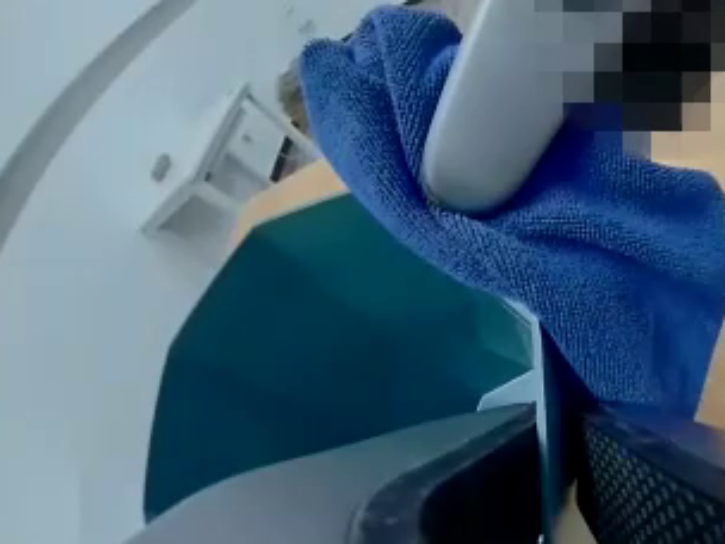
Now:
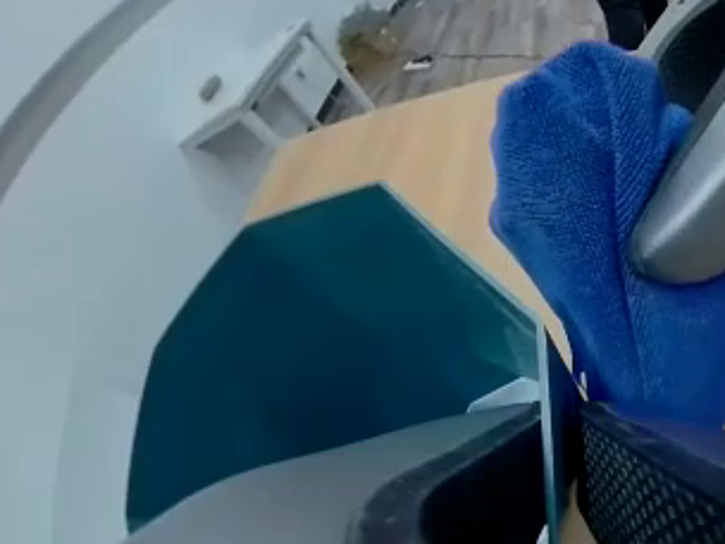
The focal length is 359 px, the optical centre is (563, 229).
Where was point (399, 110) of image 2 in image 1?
hidden
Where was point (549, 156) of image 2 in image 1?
moved
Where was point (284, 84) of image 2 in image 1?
[233, 151]
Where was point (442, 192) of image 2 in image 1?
hidden
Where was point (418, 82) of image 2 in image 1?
hidden
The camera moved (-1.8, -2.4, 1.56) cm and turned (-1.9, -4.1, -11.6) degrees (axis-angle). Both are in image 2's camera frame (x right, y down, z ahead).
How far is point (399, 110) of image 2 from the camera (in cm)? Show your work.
Match in image 1: hidden, so can't triangulate
Estimated depth ≈ 70.9 cm
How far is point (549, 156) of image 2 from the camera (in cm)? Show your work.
Match in image 1: it moved, so can't triangulate
Estimated depth ≈ 11.0 cm
